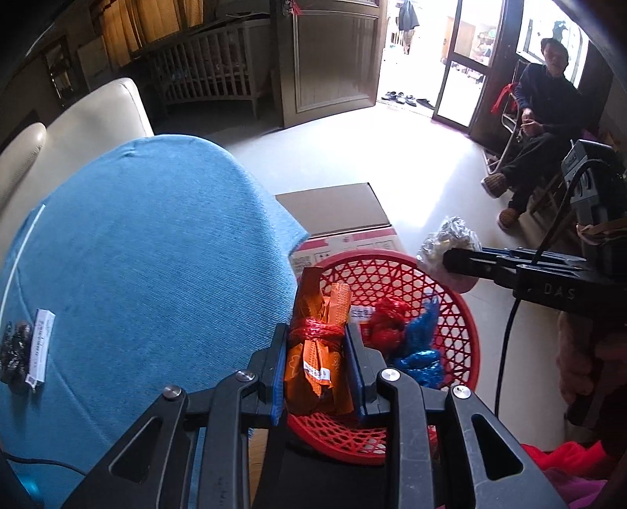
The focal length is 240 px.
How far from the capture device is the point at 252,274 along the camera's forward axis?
217mm

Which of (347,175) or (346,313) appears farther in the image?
(347,175)

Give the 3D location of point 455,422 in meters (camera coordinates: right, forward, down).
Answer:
(0.041, 0.050, 0.045)

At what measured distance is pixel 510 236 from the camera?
3.483ft

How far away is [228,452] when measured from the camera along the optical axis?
0.144ft

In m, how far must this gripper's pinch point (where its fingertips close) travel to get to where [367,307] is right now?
0.213

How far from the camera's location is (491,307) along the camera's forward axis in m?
0.824

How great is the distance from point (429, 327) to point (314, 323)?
0.721ft

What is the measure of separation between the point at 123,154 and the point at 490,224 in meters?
1.614

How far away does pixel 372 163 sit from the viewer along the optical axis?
51.37 inches

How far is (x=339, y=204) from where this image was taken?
505mm

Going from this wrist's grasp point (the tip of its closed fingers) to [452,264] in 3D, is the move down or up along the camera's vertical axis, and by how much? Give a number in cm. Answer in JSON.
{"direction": "up", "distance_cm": 3.8}

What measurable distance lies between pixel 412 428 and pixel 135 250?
0.306 m

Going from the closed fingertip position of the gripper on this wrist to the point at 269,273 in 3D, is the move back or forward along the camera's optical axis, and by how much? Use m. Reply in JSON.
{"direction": "forward", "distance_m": 0.086}

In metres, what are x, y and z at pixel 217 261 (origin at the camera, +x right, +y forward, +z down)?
(-0.094, 0.223, -0.007)

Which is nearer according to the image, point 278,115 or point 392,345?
point 392,345

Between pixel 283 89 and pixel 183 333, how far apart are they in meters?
1.589

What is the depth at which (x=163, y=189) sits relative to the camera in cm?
28.3

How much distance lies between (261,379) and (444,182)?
154.4cm

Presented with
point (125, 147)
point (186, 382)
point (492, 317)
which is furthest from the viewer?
point (492, 317)

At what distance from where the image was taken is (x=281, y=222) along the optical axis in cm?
30.6

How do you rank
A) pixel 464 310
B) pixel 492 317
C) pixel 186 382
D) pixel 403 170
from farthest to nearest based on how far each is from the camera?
pixel 403 170 > pixel 492 317 > pixel 464 310 > pixel 186 382

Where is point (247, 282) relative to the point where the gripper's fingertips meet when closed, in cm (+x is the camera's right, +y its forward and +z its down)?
(-5.9, 8.2, -2.2)

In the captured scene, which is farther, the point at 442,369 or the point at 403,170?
the point at 403,170

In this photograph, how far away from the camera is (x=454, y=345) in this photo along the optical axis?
0.842 ft

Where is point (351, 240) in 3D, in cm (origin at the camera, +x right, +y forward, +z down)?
(7.4, 46.6, -5.4)

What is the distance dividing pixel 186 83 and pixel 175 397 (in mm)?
2398
